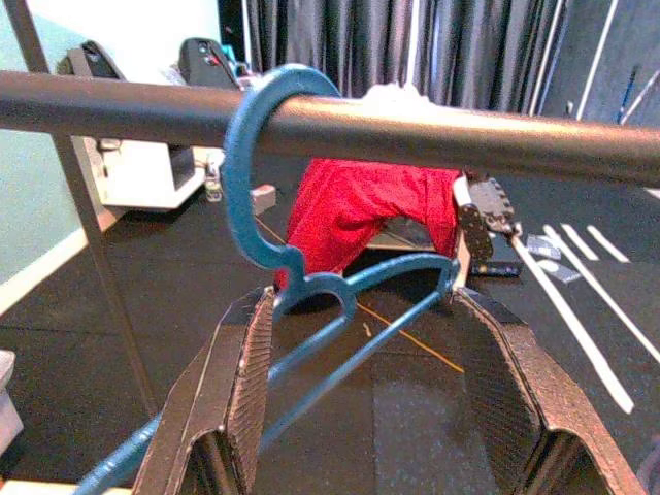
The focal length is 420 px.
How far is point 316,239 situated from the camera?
1.282 metres

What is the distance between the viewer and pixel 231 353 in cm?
7.9

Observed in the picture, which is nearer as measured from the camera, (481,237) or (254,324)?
(254,324)

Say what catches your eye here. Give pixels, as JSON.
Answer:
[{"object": "hanger", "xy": [293, 267]}]

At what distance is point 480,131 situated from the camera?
112 mm

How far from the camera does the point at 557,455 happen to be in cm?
6.8

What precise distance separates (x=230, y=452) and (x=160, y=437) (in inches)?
0.45

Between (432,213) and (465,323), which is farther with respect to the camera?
(432,213)

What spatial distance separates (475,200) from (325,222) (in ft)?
1.529

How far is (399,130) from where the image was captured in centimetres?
11.5

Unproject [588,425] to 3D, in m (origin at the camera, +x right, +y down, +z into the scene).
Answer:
(0.041, 0.029, 0.067)

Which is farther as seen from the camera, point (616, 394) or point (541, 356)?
point (616, 394)

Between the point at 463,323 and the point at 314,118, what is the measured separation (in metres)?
0.066

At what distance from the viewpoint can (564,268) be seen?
1736 mm

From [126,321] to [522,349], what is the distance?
1.949 ft

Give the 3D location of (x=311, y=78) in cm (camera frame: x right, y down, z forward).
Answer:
(-0.5, -4.8, 12.2)

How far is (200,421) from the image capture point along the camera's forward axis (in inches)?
2.65

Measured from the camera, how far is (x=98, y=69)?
1618mm
